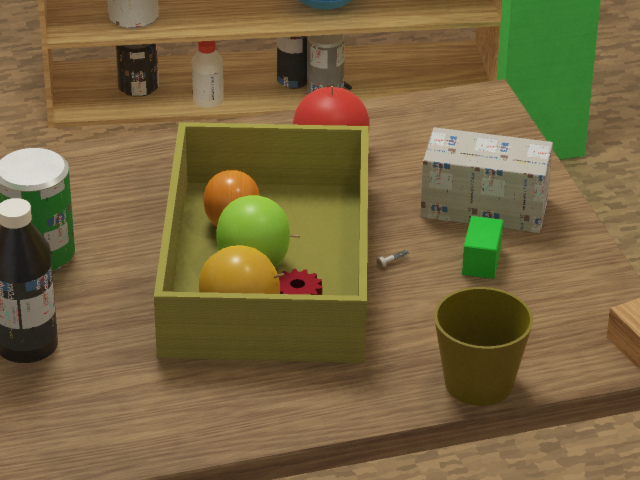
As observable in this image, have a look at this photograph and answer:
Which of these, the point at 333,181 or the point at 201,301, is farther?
the point at 333,181

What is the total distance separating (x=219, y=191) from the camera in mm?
2117

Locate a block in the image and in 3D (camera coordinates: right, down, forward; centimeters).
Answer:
(482,247), at (16.3, 0.8, 207.7)

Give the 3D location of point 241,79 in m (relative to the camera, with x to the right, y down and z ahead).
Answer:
(-0.142, -0.290, 3.752)

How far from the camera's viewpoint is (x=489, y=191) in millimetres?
2143

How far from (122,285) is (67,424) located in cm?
21.4

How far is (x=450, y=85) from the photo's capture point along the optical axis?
374.2cm

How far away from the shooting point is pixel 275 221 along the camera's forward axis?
6.731ft

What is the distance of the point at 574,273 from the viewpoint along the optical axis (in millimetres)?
2105

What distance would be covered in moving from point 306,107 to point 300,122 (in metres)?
0.02

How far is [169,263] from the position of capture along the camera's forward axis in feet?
6.64

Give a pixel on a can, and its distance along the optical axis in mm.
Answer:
(44,196), 2038 mm

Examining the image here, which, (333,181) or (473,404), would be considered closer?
(473,404)

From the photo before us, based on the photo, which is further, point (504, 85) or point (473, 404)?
point (504, 85)

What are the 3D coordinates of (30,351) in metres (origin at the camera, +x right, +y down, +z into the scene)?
(-0.276, 0.106, 1.975)

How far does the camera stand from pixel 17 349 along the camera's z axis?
6.473 ft

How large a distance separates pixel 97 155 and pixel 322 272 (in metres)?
0.33

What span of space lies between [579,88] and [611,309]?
1.53 meters

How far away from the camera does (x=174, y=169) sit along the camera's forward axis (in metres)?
2.12
